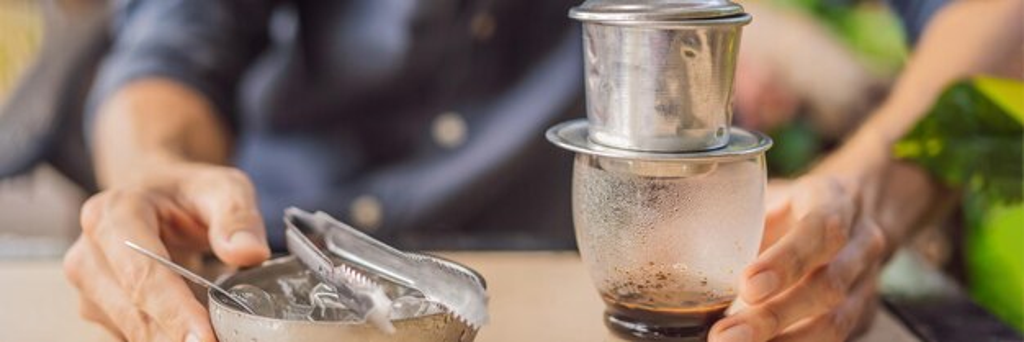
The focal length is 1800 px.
Tell me how long the metal rim of filter located at <728, 153> is, end to end. ~0.099 m
Calculate the distance from the metal rim of filter located at <728, 153> to the metal tongs located at <403, 267>. ~0.150 m
